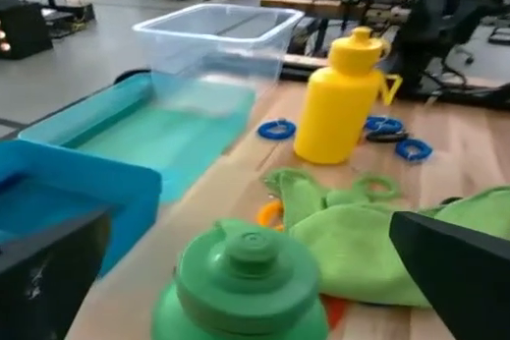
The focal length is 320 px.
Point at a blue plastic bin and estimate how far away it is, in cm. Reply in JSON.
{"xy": [28, 185], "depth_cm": 43.5}
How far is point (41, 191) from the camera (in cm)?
42.6
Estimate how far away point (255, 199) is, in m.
0.413
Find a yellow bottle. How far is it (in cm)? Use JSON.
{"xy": [346, 84], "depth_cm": 39.4}
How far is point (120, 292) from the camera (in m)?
0.316
